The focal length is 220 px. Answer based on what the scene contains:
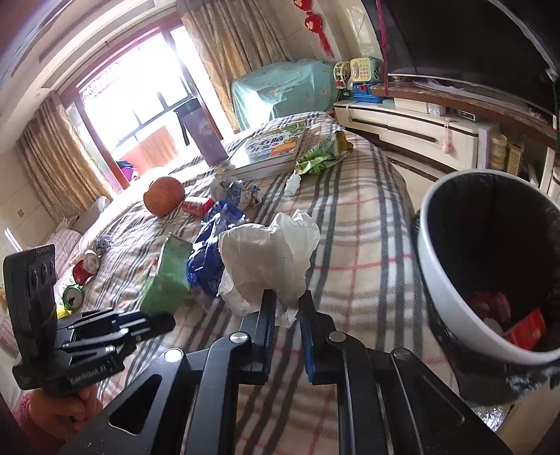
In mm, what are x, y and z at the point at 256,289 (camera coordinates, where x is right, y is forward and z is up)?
(-16, 123, -29)

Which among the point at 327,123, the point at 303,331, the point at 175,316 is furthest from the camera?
the point at 327,123

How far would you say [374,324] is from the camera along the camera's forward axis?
130mm

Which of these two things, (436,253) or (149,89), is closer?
(436,253)

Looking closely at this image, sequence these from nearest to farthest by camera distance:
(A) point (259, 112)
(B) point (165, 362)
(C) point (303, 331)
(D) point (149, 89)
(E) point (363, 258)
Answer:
(B) point (165, 362) < (C) point (303, 331) < (E) point (363, 258) < (A) point (259, 112) < (D) point (149, 89)

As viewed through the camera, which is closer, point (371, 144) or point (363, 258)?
point (363, 258)

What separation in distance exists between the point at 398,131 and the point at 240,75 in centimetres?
187.7

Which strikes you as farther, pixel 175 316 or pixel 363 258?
pixel 175 316

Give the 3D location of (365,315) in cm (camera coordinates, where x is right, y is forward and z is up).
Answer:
(5.7, 13.8, -5.3)

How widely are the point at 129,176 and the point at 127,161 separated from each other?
1.735ft

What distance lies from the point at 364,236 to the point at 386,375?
5.52 inches

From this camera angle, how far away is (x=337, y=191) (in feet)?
0.806

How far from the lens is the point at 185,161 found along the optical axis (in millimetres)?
724

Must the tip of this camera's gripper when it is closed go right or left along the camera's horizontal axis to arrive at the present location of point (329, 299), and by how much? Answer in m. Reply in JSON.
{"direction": "right", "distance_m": 0.034}

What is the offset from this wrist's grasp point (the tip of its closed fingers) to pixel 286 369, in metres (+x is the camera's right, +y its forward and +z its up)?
(0.001, 0.001, -0.053)

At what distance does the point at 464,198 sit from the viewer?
0.549 feet

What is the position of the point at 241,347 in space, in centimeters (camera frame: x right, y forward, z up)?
(-1.6, 7.4, -4.1)

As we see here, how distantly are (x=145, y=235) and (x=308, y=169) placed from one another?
353 millimetres

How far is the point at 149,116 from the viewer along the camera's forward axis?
2771mm

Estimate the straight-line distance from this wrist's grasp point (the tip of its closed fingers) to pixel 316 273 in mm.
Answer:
60

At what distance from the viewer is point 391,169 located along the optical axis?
0.906 feet

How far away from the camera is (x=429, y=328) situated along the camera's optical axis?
105mm

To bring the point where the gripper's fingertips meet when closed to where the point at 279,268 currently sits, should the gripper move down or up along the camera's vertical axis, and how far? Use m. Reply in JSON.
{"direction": "up", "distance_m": 0.020}

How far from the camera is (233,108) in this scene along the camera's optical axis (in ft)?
6.651

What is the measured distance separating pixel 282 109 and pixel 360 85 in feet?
2.048

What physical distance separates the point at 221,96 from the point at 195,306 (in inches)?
96.75

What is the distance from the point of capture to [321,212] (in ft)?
0.746
